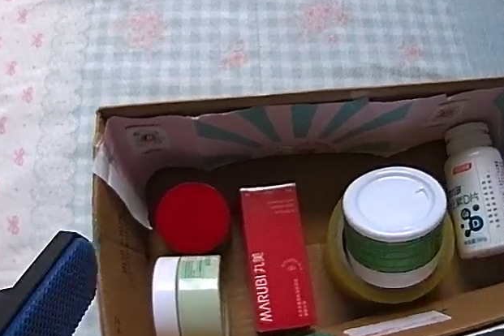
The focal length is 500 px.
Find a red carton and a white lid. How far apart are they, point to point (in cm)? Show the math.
Red carton: at (269, 209), depth ~ 35.0 cm
White lid: at (396, 206), depth ~ 32.0 cm
Gap across the image ~ 8.6 cm
Depth gap = 35.0 - 32.0 = 3.0 cm
Total distance = sqrt(gap across the image**2 + depth gap**2) = sqrt(8.6**2 + 3.0**2) = 9.1 cm
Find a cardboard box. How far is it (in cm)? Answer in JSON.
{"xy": [139, 147], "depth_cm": 35.1}
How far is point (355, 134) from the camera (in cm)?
38.2
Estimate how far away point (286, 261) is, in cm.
33.4
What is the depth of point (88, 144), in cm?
39.4
